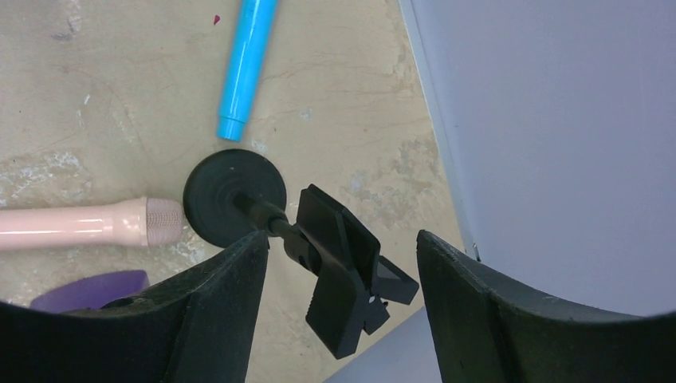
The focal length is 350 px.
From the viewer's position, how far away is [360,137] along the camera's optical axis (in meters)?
0.454

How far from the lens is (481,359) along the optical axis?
86mm

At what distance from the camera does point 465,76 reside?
46.4 centimetres

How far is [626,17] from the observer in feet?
0.980

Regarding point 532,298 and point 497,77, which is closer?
point 532,298

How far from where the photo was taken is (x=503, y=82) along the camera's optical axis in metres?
0.422

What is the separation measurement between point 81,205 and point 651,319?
0.396m

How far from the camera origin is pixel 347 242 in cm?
12.4

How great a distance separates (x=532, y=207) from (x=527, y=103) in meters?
0.145

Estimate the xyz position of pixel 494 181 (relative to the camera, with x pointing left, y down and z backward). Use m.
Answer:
(-0.218, -0.021, -0.502)

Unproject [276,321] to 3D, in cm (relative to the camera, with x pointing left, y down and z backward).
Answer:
(8.5, 15.6, -42.8)

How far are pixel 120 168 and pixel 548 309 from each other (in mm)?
370

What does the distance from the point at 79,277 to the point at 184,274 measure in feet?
1.043

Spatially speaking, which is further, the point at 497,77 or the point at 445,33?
the point at 445,33

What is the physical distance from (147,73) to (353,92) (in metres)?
0.230

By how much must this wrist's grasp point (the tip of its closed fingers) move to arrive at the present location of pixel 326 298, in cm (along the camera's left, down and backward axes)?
(0.6, 1.9, -0.5)

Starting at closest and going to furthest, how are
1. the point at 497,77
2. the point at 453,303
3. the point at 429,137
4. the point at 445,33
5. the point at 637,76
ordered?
the point at 453,303, the point at 637,76, the point at 497,77, the point at 445,33, the point at 429,137

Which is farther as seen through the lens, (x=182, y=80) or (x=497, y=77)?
(x=497, y=77)

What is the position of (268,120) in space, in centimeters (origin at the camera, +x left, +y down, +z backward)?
(8.7, -8.6, -39.3)

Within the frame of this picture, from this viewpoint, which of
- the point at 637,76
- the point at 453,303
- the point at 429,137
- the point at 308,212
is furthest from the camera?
the point at 429,137

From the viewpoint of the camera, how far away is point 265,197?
0.385 m

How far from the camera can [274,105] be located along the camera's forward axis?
15.52 inches

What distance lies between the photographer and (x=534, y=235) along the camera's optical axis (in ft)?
1.591

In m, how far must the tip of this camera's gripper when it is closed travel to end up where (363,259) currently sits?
0.020

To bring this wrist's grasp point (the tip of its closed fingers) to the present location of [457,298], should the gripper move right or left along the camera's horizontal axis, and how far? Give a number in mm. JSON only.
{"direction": "right", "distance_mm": 35}

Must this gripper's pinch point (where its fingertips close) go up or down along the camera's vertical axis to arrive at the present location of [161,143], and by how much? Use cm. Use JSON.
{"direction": "up", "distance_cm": 7.9}

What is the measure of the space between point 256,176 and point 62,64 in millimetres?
195
